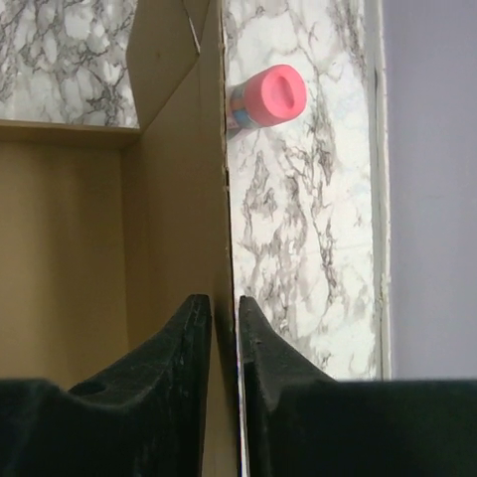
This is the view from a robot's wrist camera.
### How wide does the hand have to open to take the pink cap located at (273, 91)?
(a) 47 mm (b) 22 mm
a

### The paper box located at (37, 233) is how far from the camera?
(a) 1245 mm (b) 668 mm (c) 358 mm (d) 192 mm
c

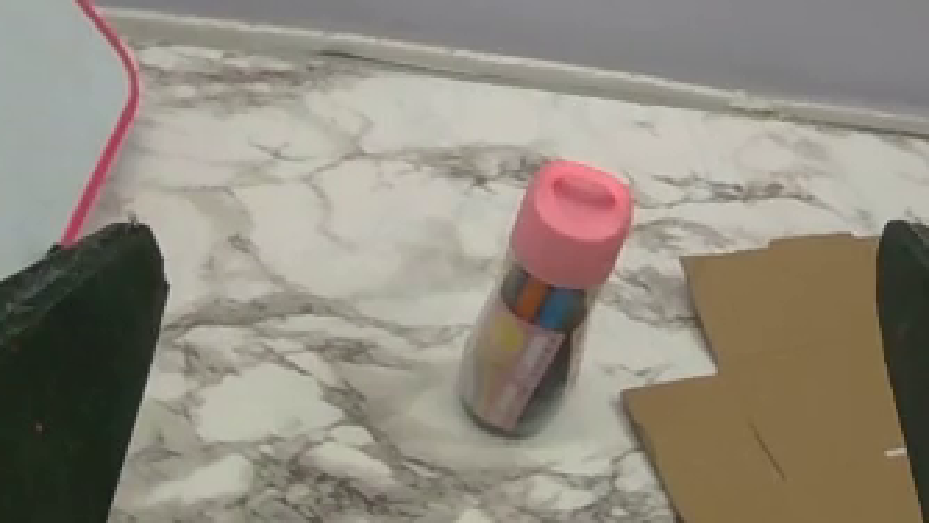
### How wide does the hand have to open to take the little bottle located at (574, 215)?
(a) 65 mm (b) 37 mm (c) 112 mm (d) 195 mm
b

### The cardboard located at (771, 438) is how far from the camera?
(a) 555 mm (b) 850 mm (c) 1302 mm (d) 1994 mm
a

